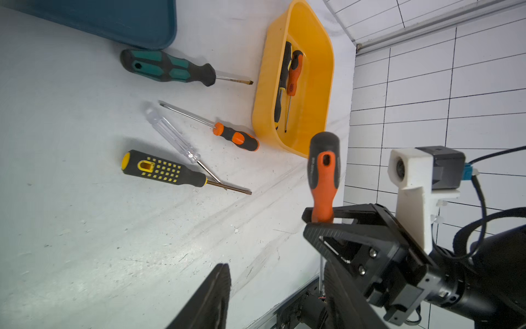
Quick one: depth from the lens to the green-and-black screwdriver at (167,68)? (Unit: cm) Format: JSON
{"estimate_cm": 20.3}
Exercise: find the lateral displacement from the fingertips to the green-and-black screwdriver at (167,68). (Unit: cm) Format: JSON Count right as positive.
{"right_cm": -11.5}
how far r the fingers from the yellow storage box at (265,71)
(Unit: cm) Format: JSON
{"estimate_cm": 28.3}
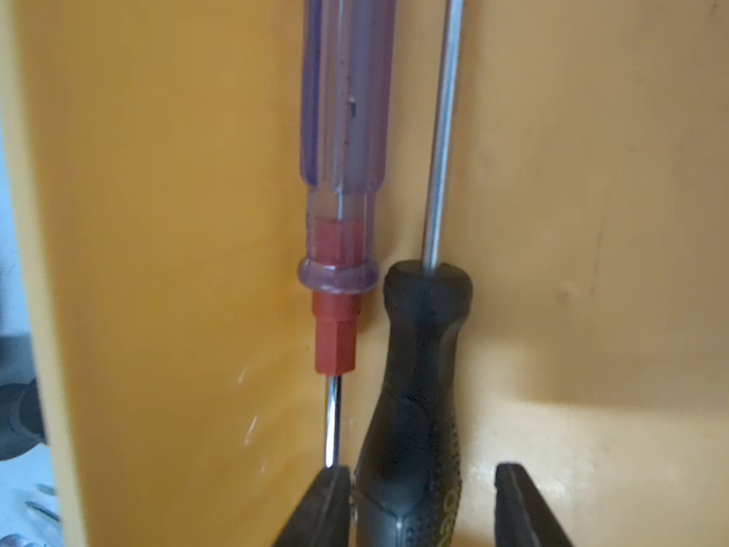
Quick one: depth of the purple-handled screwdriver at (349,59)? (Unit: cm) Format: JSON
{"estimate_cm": 9.3}
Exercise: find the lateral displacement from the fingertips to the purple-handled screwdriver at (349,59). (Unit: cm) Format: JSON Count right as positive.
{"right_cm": -1.6}
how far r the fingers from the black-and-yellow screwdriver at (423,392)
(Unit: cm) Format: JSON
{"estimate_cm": 1.9}
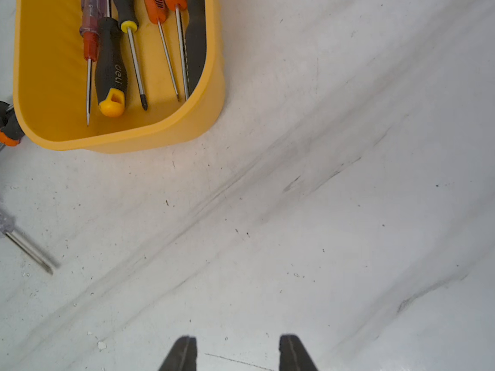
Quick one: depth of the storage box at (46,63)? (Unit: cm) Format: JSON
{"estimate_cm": 24.6}
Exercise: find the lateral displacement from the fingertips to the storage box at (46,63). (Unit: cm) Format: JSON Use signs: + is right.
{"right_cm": -16.5}
